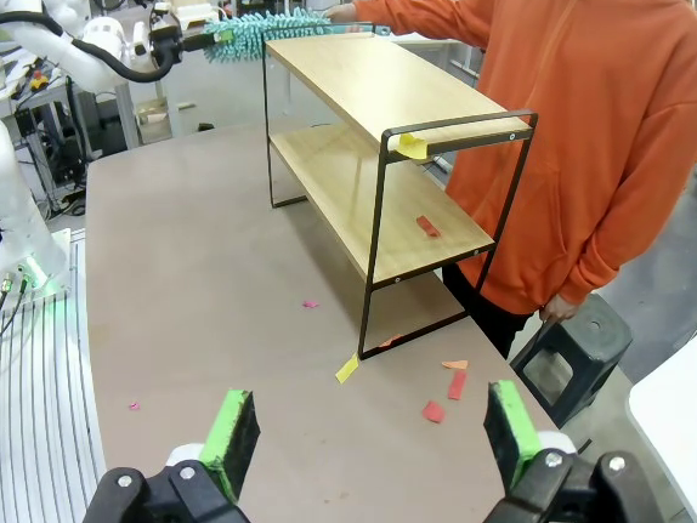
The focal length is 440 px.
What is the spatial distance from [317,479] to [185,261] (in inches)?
18.34

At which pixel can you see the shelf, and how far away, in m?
[381, 84], 0.503 m

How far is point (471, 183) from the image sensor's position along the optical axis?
2.218 ft

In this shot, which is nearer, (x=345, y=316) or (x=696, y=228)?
(x=345, y=316)

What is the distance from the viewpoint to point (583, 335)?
0.94 meters

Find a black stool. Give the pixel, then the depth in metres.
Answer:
(570, 340), 0.937 metres

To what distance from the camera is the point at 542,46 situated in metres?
0.50

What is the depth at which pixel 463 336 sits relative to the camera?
64.7 cm

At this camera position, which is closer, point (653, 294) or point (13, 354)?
point (13, 354)

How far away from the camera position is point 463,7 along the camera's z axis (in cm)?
78.2

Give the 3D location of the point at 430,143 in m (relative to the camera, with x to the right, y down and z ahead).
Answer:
(0.077, -0.110, 0.402)

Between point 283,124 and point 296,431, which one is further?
point 283,124

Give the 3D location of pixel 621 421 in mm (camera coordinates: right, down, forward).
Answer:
(869, 502, 1157)

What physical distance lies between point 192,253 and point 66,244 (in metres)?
0.46

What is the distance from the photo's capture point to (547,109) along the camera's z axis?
0.50 metres

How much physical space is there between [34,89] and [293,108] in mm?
1518

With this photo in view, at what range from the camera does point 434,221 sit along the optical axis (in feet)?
1.92

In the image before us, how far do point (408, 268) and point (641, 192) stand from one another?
0.32m

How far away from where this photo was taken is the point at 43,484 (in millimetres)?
568
